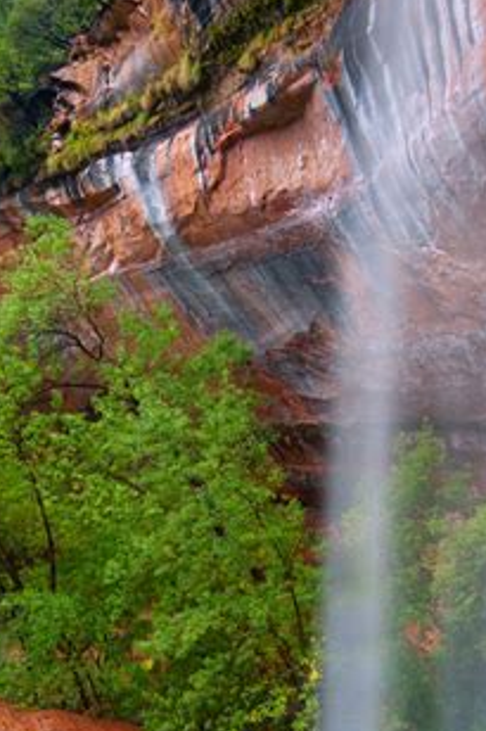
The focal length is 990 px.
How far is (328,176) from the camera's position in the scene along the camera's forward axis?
1323cm

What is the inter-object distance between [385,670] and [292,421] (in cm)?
731

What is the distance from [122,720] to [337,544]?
3.19m

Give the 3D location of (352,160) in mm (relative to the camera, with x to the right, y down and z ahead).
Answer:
(1349, -2540, 12767)

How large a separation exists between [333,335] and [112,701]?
6.32 meters

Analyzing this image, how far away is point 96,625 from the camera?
11222 mm

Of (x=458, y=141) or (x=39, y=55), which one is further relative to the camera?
(x=39, y=55)

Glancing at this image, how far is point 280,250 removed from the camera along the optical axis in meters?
14.6

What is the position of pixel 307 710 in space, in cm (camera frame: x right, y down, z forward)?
(62, 333, 932)

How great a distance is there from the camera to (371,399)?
48.9ft

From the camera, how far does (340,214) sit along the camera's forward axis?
520 inches

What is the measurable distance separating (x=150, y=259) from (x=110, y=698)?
8.42 metres

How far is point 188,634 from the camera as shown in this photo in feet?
30.9

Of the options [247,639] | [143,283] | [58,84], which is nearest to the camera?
[247,639]

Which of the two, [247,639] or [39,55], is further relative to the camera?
[39,55]

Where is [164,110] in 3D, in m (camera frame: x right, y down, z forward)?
(-1.33, -4.21, 16.83)

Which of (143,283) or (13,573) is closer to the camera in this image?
(13,573)

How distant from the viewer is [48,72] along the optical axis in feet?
74.4

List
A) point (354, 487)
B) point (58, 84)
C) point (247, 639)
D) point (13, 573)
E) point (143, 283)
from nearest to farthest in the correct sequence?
1. point (247, 639)
2. point (13, 573)
3. point (354, 487)
4. point (143, 283)
5. point (58, 84)

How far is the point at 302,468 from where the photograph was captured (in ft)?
56.6

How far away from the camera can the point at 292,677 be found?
10.2 metres

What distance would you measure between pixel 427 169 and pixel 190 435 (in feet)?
13.1

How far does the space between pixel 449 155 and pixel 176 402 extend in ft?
15.0
